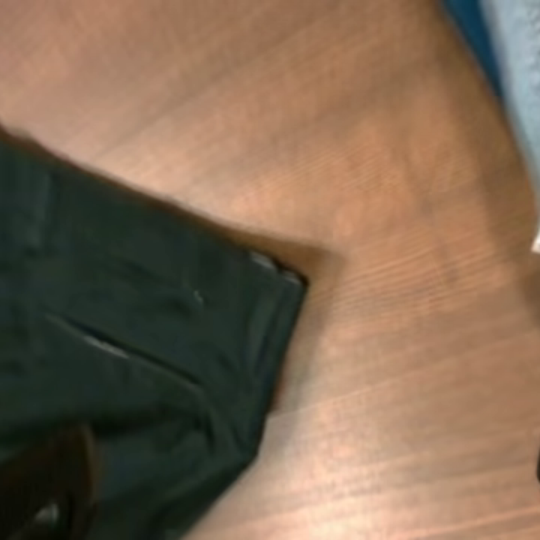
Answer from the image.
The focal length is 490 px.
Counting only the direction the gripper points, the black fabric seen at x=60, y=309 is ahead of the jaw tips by 19 centimetres.
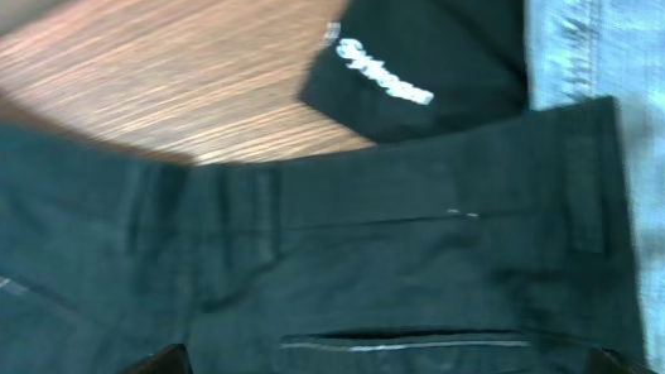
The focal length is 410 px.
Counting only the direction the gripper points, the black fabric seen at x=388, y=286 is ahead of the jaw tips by 10 centimetres.
